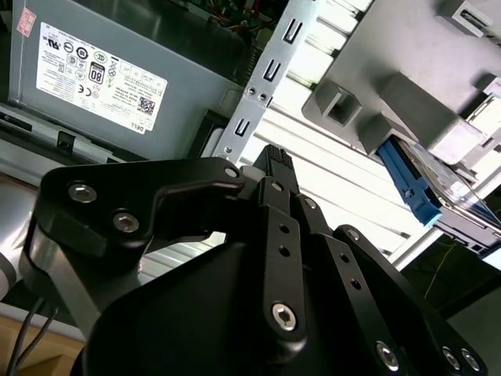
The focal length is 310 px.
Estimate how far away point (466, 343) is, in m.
0.087
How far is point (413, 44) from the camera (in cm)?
30.5
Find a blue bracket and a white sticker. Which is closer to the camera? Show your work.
Blue bracket: at (411, 187), depth ≈ 25.8 cm
White sticker: at (77, 72), depth ≈ 19.2 cm
Compare the depths: 19.2 < 25.8
Answer: white sticker
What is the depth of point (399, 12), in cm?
29.1
